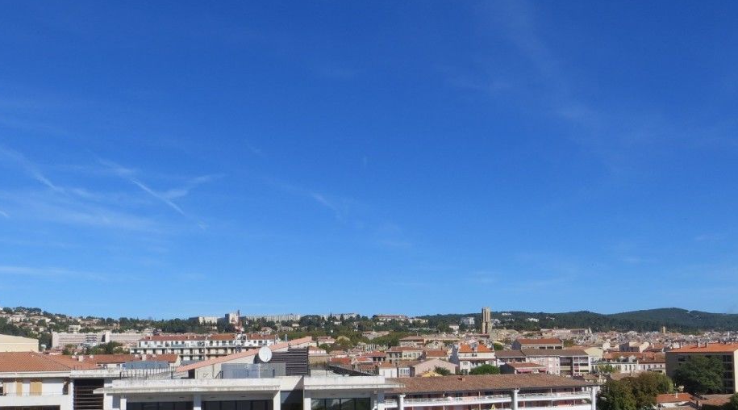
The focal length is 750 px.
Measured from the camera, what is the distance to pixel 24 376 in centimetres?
2675

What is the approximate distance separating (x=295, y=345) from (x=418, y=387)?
138ft

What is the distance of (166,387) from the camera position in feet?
54.6

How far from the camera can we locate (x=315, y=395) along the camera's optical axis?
17.0m

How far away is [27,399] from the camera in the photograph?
2663cm

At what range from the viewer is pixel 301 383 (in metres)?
17.5

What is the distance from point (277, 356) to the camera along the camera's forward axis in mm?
21380

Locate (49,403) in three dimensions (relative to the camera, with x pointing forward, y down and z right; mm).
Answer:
(26720, 7062, -11311)

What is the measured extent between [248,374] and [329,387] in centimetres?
267

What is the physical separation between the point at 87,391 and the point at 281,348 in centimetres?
920

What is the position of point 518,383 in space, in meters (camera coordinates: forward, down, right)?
(67.72, 16.11, 13.41)

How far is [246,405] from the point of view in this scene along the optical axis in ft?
55.8

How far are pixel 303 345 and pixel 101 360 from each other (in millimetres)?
55904

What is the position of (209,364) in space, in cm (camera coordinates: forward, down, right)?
(2226, 472, -471)

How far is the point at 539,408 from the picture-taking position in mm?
67219

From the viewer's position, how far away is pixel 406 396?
207 ft

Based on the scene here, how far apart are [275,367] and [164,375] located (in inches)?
118

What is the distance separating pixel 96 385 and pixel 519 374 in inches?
2085
